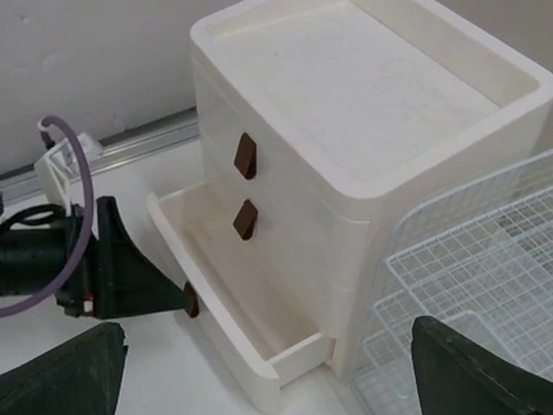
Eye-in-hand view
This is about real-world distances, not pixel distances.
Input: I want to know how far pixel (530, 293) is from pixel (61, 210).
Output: About 49.3 cm, straight-line.
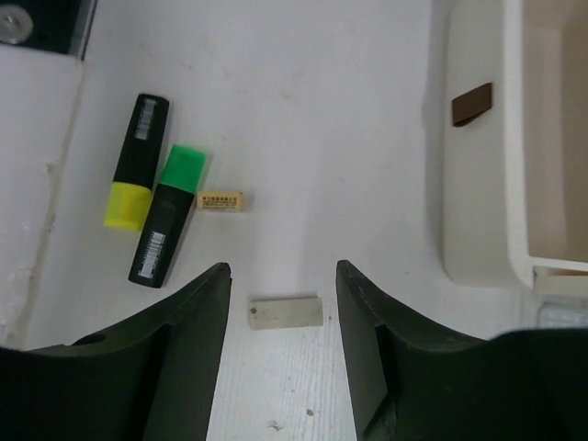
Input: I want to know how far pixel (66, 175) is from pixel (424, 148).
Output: About 28.8 cm, straight-line.
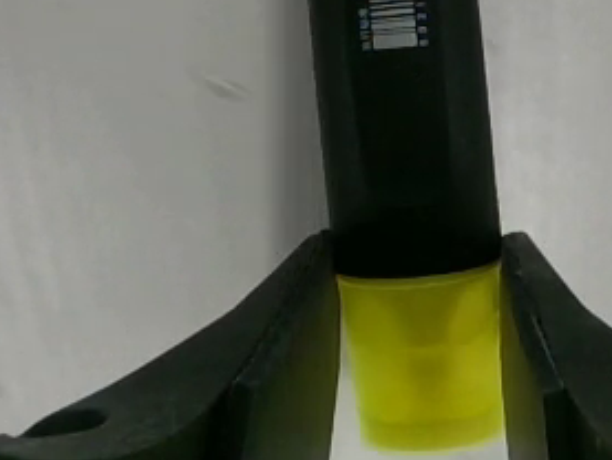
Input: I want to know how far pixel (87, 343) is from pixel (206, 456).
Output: About 9.7 cm, straight-line.
